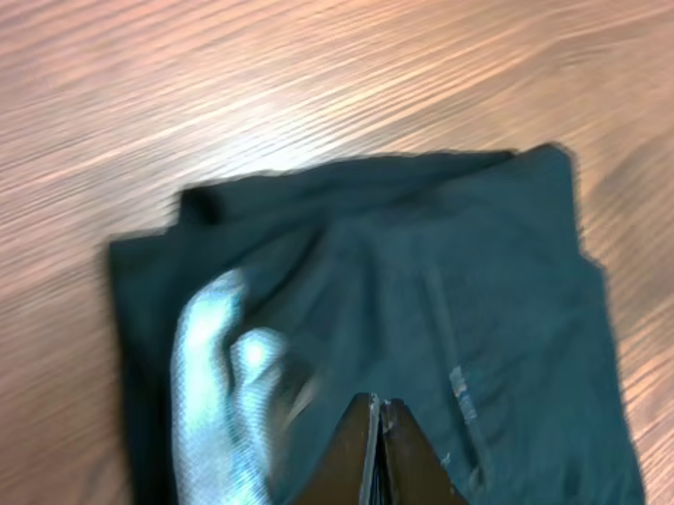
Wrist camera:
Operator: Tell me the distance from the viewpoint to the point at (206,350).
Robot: It's roughly 236 millimetres from the lens.
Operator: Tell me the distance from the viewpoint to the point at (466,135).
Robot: It's roughly 306 millimetres from the lens.
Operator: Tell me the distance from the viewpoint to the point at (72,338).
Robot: It's roughly 238 millimetres from the lens.
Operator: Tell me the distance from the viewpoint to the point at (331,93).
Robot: It's roughly 284 millimetres from the lens.
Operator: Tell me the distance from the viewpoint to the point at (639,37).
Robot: It's roughly 358 millimetres from the lens.
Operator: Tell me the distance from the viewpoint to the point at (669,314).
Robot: It's roughly 340 millimetres from the lens.
